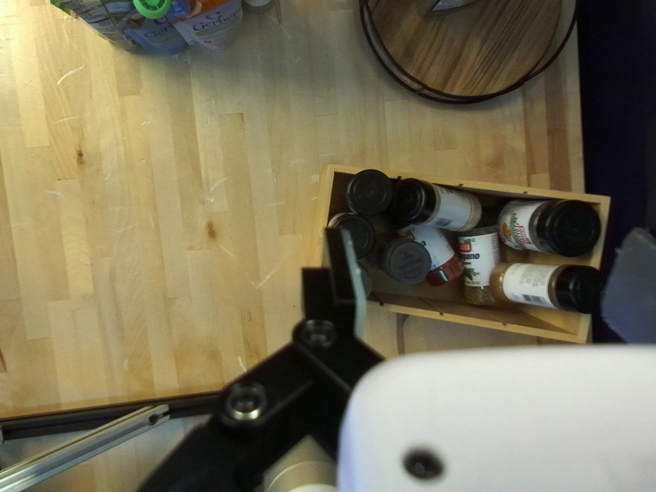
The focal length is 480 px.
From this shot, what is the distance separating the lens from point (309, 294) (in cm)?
14.2

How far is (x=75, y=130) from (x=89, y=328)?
0.773 feet

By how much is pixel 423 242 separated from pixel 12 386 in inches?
20.20

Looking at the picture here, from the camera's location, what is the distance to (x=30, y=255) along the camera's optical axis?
1.762 feet

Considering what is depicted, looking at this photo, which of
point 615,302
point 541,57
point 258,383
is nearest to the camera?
point 258,383

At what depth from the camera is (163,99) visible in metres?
0.54

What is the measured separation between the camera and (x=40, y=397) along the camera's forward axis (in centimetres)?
55.4

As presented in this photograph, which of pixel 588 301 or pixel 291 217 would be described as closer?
pixel 588 301

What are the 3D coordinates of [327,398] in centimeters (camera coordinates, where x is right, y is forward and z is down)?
(0.0, 11.3, 3.6)

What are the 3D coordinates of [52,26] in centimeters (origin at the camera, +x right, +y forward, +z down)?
(-31.5, 51.8, -25.1)

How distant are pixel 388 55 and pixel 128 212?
35.1 cm

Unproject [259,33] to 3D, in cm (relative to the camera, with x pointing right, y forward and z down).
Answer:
(-8.0, 55.0, -24.9)

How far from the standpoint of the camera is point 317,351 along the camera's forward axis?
110 millimetres

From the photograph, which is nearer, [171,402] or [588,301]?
[588,301]

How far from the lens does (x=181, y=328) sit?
22.40 inches

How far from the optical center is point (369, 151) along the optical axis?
1.903 feet

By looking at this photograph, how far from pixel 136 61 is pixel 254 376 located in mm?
531

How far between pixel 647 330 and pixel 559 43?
1.751 feet

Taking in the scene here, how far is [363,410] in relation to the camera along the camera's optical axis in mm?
85

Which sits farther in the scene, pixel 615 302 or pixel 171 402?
pixel 171 402

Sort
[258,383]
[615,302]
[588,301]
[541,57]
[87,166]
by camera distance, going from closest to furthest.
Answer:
[258,383]
[615,302]
[588,301]
[87,166]
[541,57]

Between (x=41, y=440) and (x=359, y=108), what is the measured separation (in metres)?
0.55

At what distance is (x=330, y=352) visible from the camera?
109 millimetres
